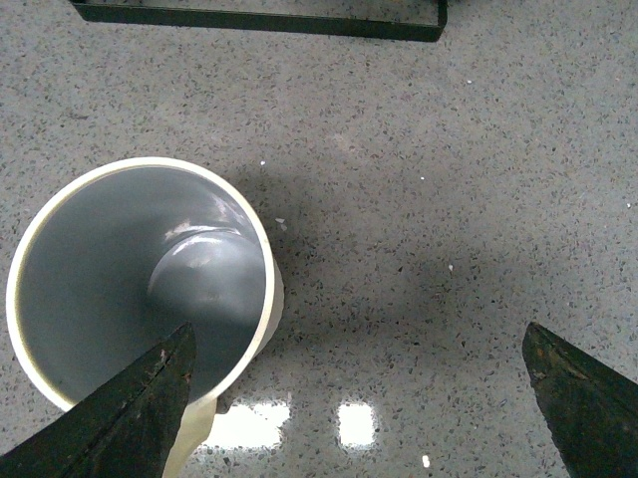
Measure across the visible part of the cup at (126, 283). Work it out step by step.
True size ≈ 8.1 cm
Endpoints: (31, 222), (248, 363)
Size in the image = √((248 − 31)² + (363 − 222)²) = 259 px
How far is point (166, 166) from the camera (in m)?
0.128
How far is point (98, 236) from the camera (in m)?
0.148
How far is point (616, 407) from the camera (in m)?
0.072
